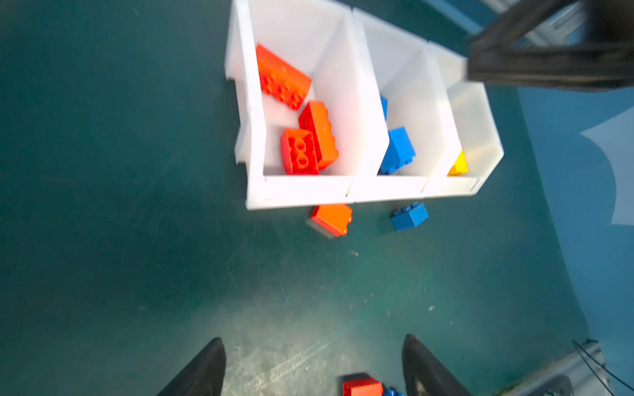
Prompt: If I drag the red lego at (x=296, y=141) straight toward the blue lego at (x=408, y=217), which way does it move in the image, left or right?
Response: right

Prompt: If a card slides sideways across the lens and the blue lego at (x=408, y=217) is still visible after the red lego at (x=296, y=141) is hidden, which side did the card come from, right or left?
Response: left

